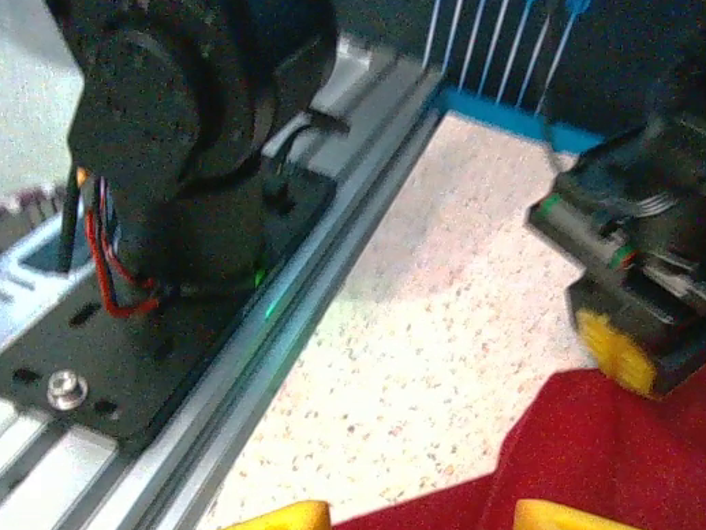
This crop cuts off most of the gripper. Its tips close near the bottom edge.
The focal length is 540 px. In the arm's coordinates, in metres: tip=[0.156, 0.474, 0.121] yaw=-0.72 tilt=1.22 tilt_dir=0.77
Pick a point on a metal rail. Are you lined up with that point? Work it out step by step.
Metal rail: pixel (249, 364)
Spot straight below the gripper: below the picture
Gap right in the picture ≈ -0.057 m
Gap up in the picture ≈ 0.119 m
Picture right, in the arm's axes = (cos(yaw), sin(yaw)) = (cos(-0.72), sin(-0.72)) = (0.752, -0.659)
Picture up, in the arm's axes = (-sin(yaw), cos(yaw)) = (0.659, 0.752)
Move = gap right · picture right + gap up · picture up = -0.057 · (0.752, -0.659) + 0.119 · (0.659, 0.752) = (0.036, 0.127) m
Goal = tip + move = (0.156, 0.474) + (0.036, 0.127) = (0.192, 0.601) m
Length of the move = √(0.036² + 0.127²) = 0.132 m
Lined up (within 0.02 m)? 0.132 ≥ 0.02, so no
